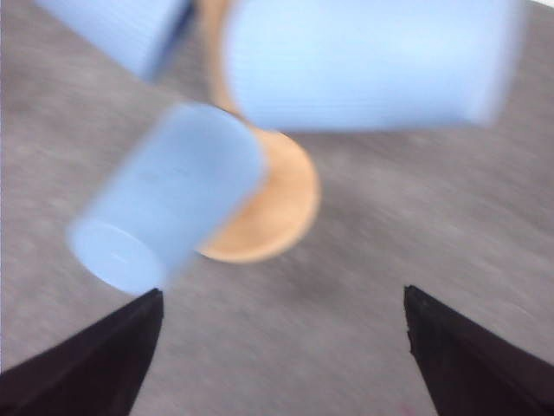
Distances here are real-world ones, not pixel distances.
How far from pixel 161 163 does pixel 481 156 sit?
344mm

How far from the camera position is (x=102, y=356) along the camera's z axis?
3.11 inches

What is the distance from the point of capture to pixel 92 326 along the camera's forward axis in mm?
86

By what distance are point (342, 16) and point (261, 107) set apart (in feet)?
0.178

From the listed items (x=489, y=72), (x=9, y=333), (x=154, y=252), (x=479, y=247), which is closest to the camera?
(x=489, y=72)

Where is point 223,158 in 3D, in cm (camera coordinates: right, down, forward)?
(-3.5, -2.8, 22.6)

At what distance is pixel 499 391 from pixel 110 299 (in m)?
0.335

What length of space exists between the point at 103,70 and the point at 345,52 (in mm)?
370

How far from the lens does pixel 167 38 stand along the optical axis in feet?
0.704

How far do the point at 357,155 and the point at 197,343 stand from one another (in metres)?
0.239

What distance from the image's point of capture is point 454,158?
0.414 meters

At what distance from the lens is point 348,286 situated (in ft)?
1.168

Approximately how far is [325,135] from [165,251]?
0.270 metres

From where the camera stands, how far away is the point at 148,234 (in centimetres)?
18.6

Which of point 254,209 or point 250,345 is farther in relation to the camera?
point 254,209

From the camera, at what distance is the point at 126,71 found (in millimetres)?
440

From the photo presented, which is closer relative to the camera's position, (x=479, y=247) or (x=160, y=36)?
(x=160, y=36)

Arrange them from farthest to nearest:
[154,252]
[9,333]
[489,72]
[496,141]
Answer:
1. [496,141]
2. [9,333]
3. [154,252]
4. [489,72]

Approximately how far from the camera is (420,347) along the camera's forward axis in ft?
0.329

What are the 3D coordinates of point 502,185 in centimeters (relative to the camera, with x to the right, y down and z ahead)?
(22.3, -2.1, 40.3)

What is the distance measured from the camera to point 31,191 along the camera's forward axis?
379 millimetres

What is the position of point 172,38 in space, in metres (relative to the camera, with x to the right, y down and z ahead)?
(-0.067, -0.100, 0.234)

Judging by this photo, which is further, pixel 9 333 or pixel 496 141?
pixel 496 141
